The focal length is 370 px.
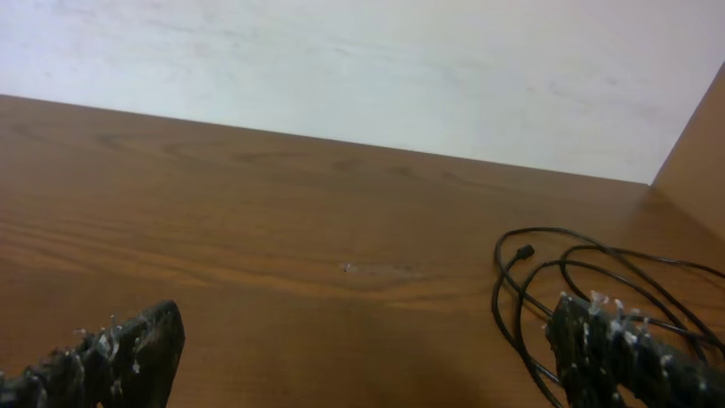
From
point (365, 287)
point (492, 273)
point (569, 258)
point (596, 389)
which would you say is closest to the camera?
point (596, 389)

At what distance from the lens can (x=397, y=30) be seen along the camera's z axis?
52.8 centimetres

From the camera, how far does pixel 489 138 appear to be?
61.1 centimetres

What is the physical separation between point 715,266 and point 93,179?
0.748m

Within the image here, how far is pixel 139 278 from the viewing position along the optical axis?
306 mm

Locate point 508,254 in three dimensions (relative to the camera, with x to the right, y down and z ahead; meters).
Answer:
(0.166, 0.058, 0.409)

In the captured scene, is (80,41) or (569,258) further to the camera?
(80,41)

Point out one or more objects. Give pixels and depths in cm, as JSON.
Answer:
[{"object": "wooden side panel", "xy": [697, 147], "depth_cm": 57.9}]

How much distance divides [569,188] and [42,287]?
0.657 metres

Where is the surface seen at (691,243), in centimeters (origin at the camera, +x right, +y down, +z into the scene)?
(44.5, 5.4, 48.8)

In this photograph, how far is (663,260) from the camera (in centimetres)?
44.1

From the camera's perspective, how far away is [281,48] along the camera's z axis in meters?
0.537

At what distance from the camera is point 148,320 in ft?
0.269

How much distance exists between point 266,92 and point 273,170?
0.152m

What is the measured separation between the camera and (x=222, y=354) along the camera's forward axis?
260 millimetres

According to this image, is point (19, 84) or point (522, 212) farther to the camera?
point (19, 84)

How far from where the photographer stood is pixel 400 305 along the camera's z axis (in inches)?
12.68
